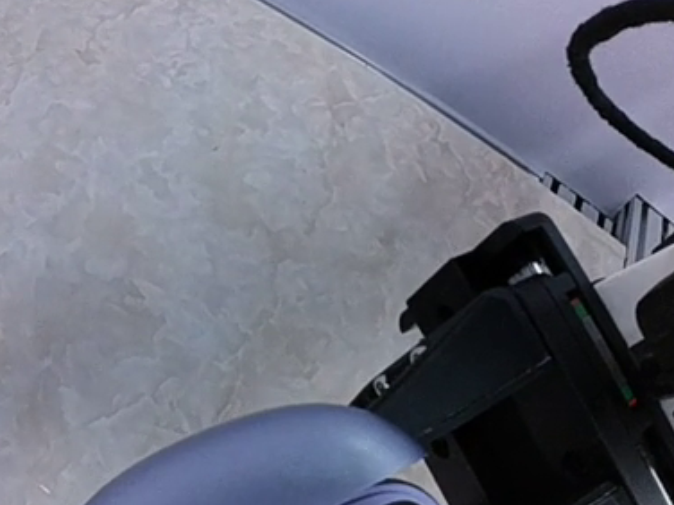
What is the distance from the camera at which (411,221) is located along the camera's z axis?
46.8 cm

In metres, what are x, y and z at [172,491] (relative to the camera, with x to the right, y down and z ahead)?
(-0.022, 0.032, 0.080)

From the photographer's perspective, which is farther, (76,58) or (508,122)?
(508,122)

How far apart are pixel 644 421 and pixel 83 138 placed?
38.2 centimetres

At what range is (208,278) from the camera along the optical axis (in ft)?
1.25

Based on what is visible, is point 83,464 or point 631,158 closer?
point 83,464

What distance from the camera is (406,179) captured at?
0.49 metres

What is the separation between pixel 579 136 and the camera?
0.59 metres

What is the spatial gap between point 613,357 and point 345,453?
3.19 inches

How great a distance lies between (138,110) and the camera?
433 millimetres

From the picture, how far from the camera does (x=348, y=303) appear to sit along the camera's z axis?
1.331ft

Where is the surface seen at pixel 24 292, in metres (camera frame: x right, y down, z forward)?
(-0.177, 0.022, 0.329)

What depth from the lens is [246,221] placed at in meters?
0.41

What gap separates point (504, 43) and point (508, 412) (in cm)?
49.8

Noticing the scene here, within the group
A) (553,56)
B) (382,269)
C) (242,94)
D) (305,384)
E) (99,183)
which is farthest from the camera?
(553,56)

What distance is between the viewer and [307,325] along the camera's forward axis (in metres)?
0.39

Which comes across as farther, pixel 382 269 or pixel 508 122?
pixel 508 122

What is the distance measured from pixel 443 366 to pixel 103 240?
0.29 meters

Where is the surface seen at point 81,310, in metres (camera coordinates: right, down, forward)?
(-0.144, 0.032, 0.337)

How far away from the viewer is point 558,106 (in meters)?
0.58

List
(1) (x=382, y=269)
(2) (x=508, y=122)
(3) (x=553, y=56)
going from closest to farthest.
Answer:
(1) (x=382, y=269) < (3) (x=553, y=56) < (2) (x=508, y=122)

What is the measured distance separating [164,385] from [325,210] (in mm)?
174

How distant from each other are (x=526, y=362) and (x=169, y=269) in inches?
11.25
